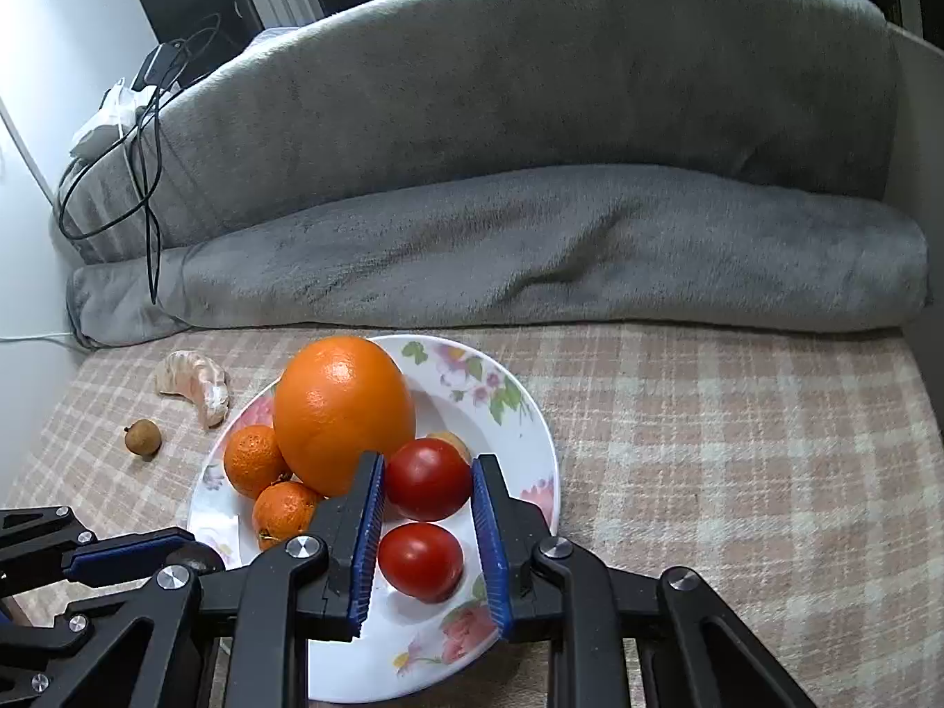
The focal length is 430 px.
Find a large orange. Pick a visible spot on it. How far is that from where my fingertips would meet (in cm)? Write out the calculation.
Where the fingertips would meet: at (426, 475), depth ≈ 12.9 cm
Large orange: at (341, 399), depth ≈ 16.8 cm
Ahead = object depth - fingertip depth = 16.8 - 12.9 = 3.9 cm
Right of the fingertips ≈ -3.4 cm
Down from the fingertips ≈ -2.0 cm
Distance = √(ahead² + right² + down²) = √(3.9² + (-3.4)² + (-2.0)²) = 5.5 cm
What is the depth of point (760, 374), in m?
0.177
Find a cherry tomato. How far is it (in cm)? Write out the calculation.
Position in the image: (426, 472)
Opposite edges: (398, 450), (457, 509)
Span in the image = √((457 - 398)² + (509 - 450)²) = 83 px
Physical span ≈ 2.4 cm
Depth = focal length × physical span / span in the image = 430 × 2.4 / 83 = 12.4 cm
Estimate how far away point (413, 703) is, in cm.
13.0
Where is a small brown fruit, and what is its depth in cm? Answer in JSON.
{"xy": [144, 438], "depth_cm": 26.9}
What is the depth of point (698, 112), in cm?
17.0
